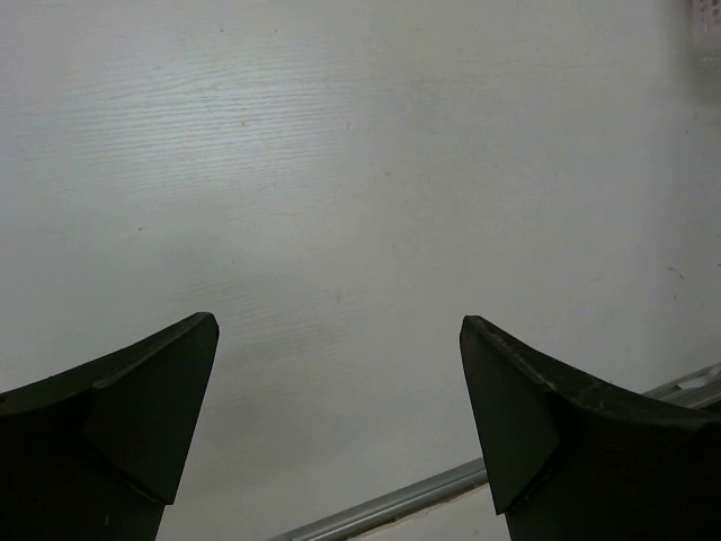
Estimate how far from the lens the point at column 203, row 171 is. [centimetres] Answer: 34.8 centimetres
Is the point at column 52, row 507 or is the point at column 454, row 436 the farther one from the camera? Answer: the point at column 454, row 436
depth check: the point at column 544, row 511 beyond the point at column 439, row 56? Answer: no
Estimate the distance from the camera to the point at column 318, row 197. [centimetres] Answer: 37.9 centimetres
